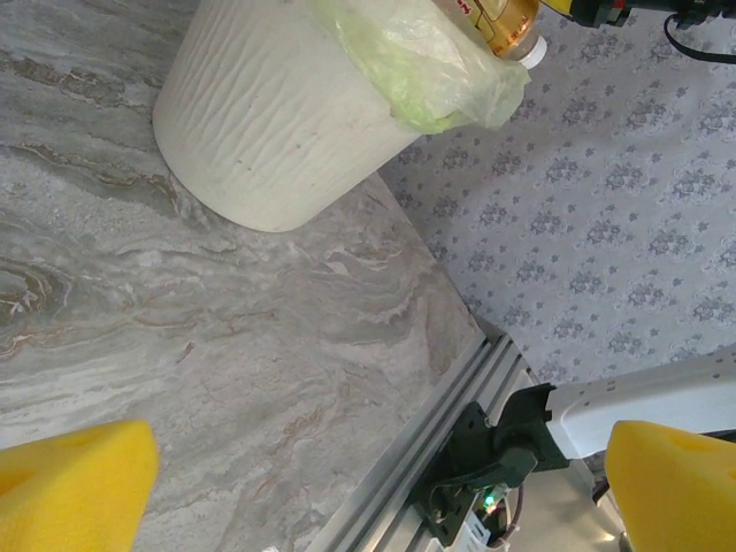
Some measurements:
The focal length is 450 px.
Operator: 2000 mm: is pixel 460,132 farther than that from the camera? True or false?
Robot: False
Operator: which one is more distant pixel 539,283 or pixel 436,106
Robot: Pixel 539,283
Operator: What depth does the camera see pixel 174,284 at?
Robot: 407 mm
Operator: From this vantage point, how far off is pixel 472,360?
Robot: 694 mm
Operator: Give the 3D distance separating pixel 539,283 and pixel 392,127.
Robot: 484 mm
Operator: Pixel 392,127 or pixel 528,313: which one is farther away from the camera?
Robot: Pixel 528,313
